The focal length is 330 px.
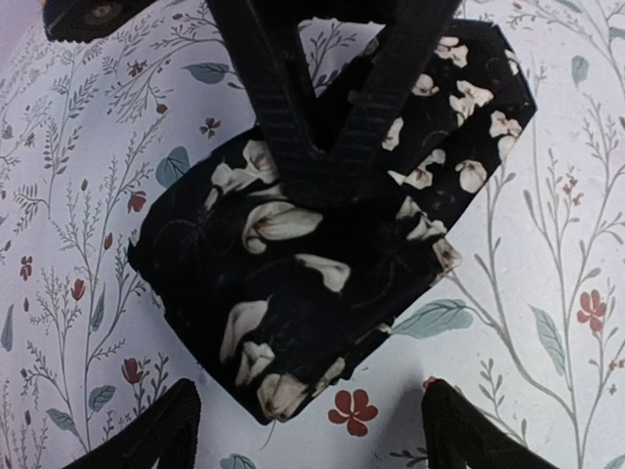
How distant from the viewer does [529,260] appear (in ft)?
0.33

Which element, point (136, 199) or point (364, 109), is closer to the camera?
point (364, 109)

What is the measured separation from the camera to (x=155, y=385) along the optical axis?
4.63 inches

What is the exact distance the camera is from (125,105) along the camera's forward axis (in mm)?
166

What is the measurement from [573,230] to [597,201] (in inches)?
0.76

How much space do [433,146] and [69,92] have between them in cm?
24.8

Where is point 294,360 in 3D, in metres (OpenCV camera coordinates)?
(-0.003, 0.025, 0.062)

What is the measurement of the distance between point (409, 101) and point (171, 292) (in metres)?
0.10

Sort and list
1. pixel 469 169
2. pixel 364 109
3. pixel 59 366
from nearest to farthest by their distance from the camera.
pixel 364 109 → pixel 469 169 → pixel 59 366

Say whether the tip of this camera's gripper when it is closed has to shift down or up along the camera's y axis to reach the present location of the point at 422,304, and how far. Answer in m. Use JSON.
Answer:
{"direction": "up", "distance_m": 0.027}

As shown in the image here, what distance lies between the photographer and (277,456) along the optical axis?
10.1 centimetres

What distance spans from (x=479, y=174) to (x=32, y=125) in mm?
303

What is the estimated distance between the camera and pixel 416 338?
0.341 ft

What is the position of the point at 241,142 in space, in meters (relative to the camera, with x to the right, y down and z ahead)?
(-0.018, -0.024, 0.087)

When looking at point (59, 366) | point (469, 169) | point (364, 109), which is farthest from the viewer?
point (59, 366)

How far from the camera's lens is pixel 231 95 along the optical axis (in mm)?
148

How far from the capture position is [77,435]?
118 millimetres

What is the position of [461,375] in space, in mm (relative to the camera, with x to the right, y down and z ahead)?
(51, 49, 97)

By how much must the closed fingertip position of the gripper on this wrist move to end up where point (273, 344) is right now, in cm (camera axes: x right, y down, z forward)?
(-0.8, -2.9, -3.0)

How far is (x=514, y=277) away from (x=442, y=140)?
5.5 cm

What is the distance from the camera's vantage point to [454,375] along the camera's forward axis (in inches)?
3.84

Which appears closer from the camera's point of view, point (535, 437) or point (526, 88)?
point (535, 437)

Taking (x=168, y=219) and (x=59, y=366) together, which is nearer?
(x=168, y=219)

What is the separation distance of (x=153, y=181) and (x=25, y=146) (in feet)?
0.53

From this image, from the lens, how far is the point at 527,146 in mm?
112

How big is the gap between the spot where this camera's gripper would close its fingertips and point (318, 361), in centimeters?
4.3

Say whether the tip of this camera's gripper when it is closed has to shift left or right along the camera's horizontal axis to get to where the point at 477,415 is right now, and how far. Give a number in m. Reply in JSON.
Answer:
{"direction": "right", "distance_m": 0.041}
